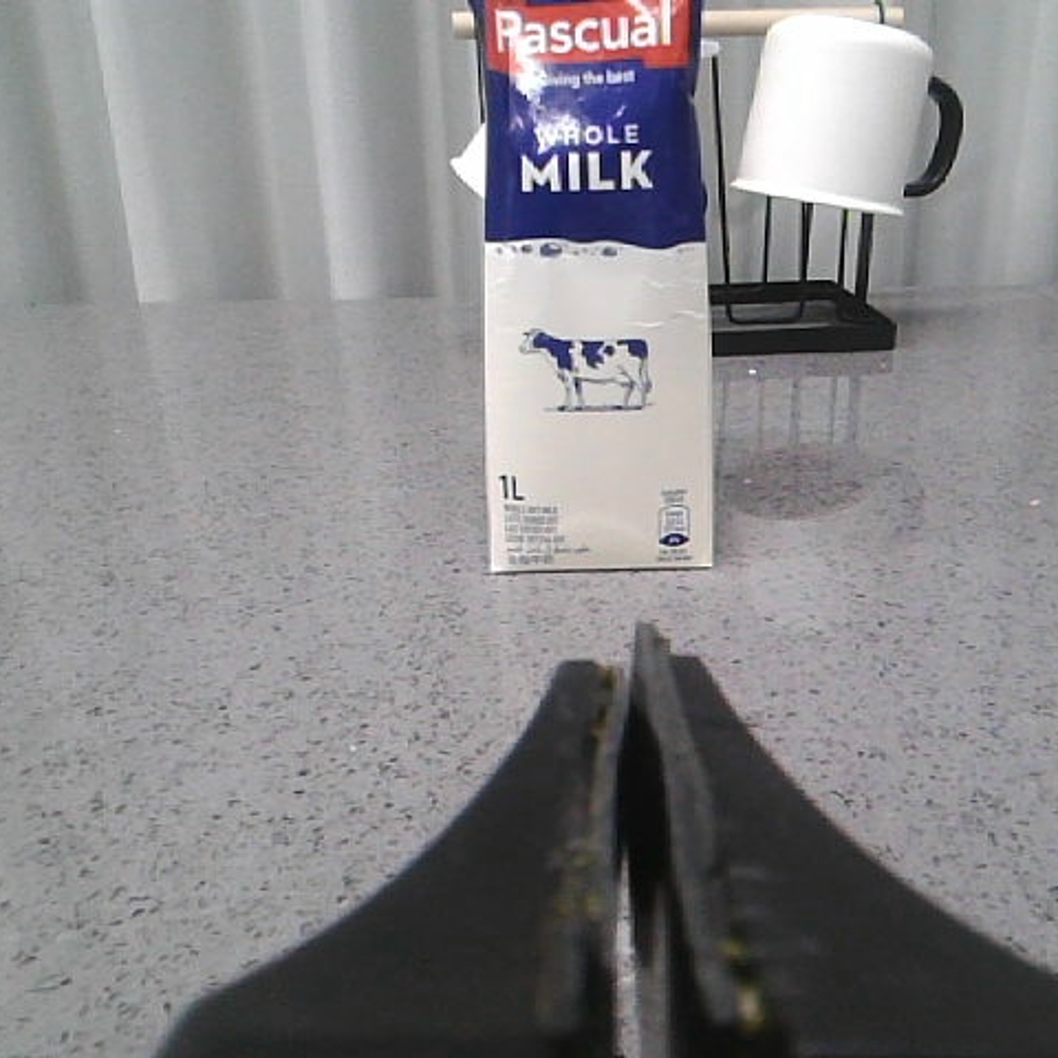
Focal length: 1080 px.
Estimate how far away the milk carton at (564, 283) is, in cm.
31.8
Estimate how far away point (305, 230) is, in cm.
76.5
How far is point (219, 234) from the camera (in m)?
0.761
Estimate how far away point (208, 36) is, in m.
0.718
